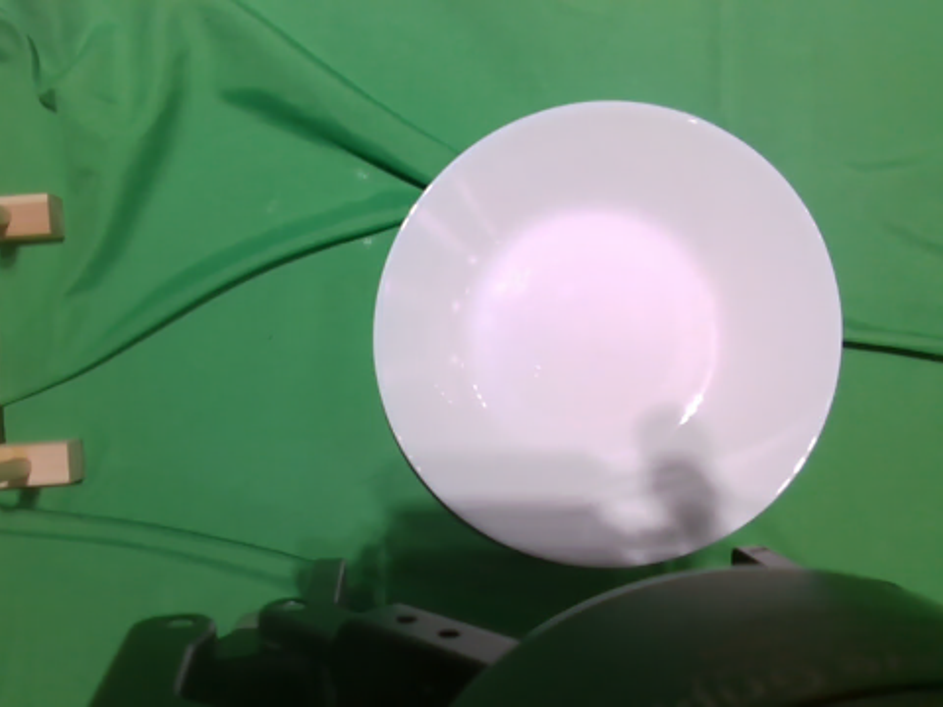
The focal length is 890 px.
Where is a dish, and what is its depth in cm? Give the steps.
Pixel: (608, 313)
Opposite edges: (374, 333), (839, 333)
Apparent size = 839 − 374 = 465 px
Real size ≈ 20.6 cm
Distance = focal length × real size / apparent size = 890 × 20.6 / 465 = 39.4 cm
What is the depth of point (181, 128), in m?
0.41
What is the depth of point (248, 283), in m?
0.42
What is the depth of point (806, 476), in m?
0.43
